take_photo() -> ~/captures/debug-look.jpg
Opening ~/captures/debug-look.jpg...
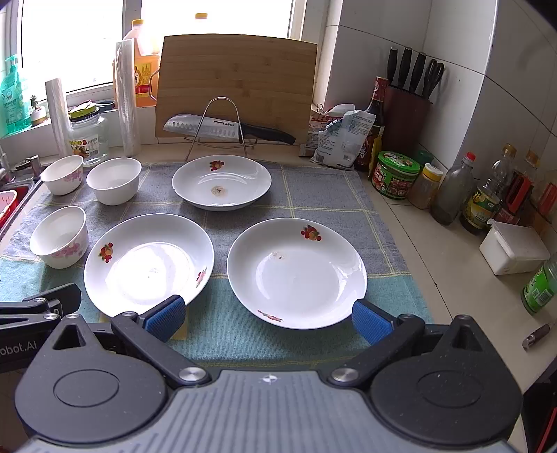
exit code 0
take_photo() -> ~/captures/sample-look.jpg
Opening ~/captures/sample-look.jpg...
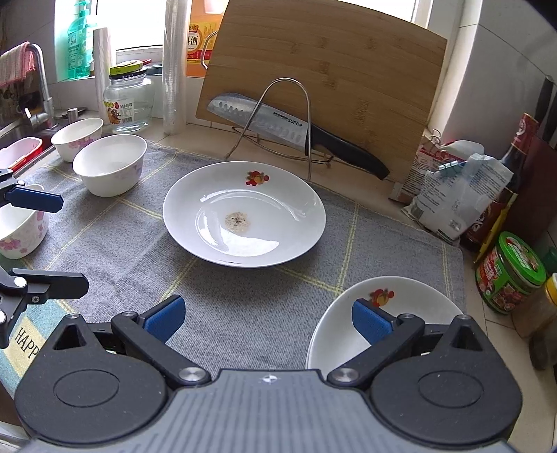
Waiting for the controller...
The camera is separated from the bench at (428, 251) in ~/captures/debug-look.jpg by 44.1 cm.
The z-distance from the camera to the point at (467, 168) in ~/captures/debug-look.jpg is 41.0 cm.
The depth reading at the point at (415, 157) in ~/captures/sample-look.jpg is 35.1 cm.
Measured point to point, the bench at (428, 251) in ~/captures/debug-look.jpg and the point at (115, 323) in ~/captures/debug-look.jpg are 51.3 cm apart.
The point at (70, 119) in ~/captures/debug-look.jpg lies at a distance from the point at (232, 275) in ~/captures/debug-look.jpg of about 58.8 cm.
